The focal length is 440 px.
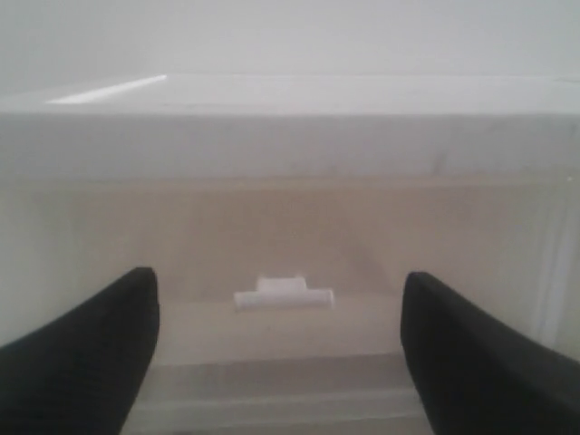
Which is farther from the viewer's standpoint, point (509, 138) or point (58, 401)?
point (509, 138)

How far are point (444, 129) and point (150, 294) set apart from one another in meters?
0.088

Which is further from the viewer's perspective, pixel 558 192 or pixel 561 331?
pixel 561 331

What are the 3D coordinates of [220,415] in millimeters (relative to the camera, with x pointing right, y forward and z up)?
(-24, 158, -77)

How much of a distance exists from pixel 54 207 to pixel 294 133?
0.076 metres

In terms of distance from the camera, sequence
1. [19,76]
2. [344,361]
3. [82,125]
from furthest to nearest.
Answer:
[19,76]
[344,361]
[82,125]

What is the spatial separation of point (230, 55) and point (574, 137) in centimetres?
26.2

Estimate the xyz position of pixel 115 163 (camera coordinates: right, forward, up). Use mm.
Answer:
(-45, 117, 9)

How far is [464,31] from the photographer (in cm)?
35.0

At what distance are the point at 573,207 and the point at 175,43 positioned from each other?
284mm

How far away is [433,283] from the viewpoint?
107 mm

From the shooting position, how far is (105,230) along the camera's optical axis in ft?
0.457

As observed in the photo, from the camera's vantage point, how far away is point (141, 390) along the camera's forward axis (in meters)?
0.097

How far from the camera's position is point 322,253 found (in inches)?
5.75

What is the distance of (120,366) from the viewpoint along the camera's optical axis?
0.277 ft

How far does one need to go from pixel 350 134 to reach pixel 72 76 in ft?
0.945

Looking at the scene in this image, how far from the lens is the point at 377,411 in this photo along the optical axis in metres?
0.160

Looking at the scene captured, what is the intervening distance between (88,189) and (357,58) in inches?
10.77

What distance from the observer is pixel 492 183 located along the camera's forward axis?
0.136m

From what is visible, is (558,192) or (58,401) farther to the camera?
(558,192)

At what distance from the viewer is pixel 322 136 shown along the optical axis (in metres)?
0.120

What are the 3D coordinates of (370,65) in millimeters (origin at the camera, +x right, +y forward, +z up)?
(64, 352, 104)

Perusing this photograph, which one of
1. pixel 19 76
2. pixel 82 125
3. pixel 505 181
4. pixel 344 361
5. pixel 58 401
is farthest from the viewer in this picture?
pixel 19 76
